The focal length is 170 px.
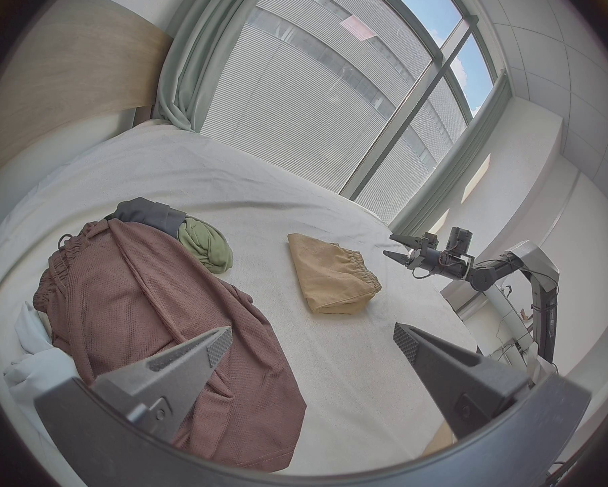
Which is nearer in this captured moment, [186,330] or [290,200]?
[186,330]

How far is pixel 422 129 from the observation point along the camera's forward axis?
1183 millimetres

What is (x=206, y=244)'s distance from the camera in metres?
0.30

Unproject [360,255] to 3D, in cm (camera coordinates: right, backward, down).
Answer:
(18.4, -55.1, 3.9)

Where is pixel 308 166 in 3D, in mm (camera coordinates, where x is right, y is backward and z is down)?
(36, -1324, -616)

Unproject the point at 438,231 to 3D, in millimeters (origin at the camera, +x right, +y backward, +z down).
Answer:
(1653, -1801, -145)

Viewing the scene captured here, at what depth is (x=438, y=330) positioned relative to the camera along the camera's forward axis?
0.58 m

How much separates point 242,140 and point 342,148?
2.561ft

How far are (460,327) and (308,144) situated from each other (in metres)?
1.61

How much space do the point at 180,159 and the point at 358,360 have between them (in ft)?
2.72

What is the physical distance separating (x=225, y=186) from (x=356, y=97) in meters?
1.21

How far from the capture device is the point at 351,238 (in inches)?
31.53

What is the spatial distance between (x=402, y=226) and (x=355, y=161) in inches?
37.49

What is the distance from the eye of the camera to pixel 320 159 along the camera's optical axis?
1312 millimetres

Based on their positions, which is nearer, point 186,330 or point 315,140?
point 186,330

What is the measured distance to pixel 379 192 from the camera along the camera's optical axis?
157.0cm

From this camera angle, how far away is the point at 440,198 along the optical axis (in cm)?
166.1

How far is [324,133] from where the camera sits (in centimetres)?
117.6

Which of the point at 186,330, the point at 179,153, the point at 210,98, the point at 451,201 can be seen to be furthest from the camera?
the point at 451,201

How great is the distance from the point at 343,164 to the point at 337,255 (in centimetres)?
115.5

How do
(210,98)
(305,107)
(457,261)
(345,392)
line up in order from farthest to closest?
(305,107) > (210,98) > (457,261) > (345,392)

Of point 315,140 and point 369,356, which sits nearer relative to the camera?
point 369,356

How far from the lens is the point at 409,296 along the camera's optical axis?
0.67m
